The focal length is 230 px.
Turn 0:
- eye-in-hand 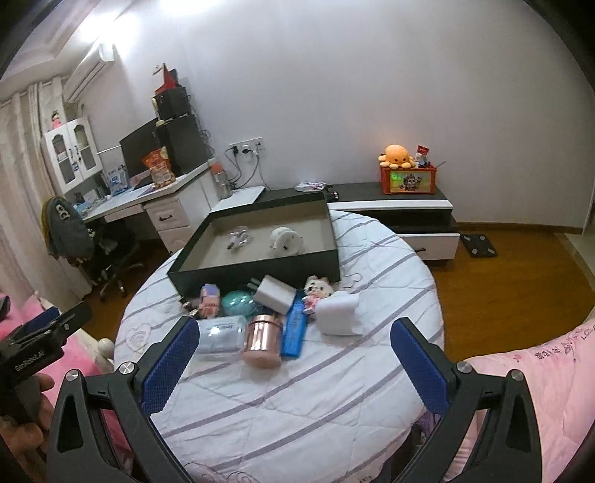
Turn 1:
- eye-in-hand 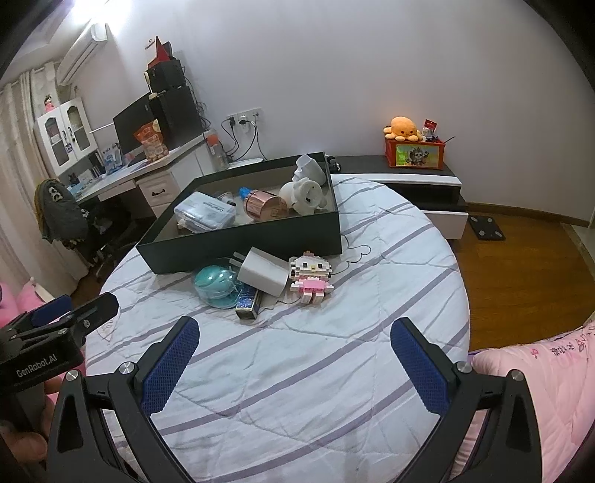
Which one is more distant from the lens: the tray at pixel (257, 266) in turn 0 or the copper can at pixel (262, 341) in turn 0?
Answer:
The tray.
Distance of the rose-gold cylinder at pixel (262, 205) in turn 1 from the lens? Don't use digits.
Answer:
Thirty centimetres.
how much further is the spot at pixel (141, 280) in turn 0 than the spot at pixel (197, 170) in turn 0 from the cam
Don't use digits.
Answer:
Forty-four centimetres.
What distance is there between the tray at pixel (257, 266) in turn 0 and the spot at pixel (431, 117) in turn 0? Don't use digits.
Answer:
One hundred forty-five centimetres.
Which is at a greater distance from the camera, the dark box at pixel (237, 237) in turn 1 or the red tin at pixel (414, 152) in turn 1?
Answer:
The red tin.
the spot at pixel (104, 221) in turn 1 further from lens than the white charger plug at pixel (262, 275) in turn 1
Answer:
Yes.
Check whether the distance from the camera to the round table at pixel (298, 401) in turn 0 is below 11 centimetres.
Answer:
No.
